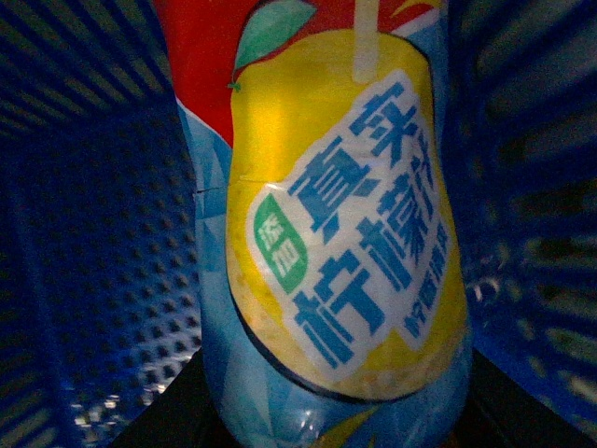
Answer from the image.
Is the gap between the camera and pixel (231, 112) smaller than 5 centimeters? No
Estimate the real-world distance between pixel (231, 112) and pixel (109, 364). Use centimeters. Answer in a sentence. The vector from pixel (231, 112) to pixel (109, 364) has a length of 27.9 centimeters.
Tell me if pixel (64, 426) is farther away than pixel (425, 301). Yes
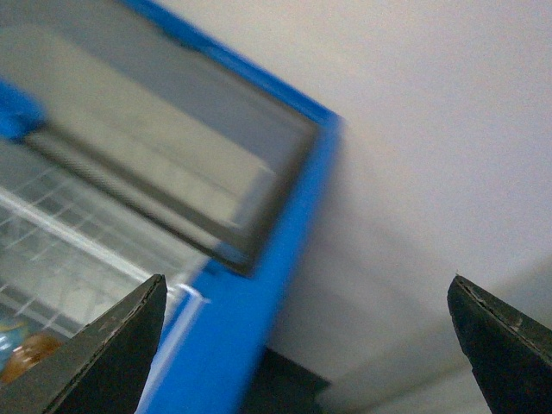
Is the gap between the camera and pixel (306, 95) smaller than 70 centimeters? Yes
Estimate the real-world distance between pixel (515, 385) and pixel (144, 291). Use centimeters. Answer in a sentence. The vector from pixel (515, 385) to pixel (144, 291) has a length of 9.0 centimeters.
Tell me if pixel (305, 51) is farther away than pixel (515, 385). Yes
